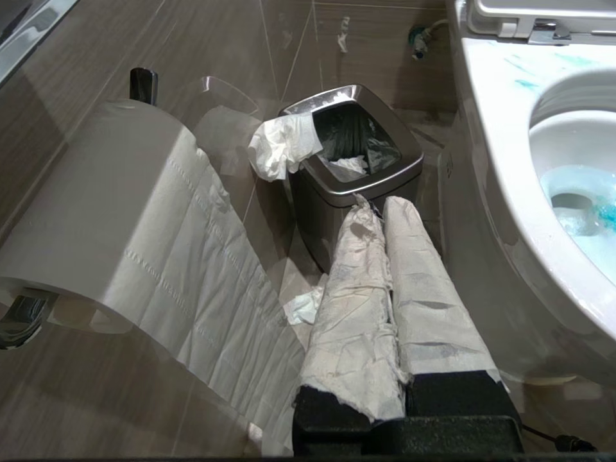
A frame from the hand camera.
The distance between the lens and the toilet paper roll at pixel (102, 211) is 192 millimeters.
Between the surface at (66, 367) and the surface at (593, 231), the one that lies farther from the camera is the surface at (593, 231).
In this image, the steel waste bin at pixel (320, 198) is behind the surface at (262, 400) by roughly 215 millimeters.
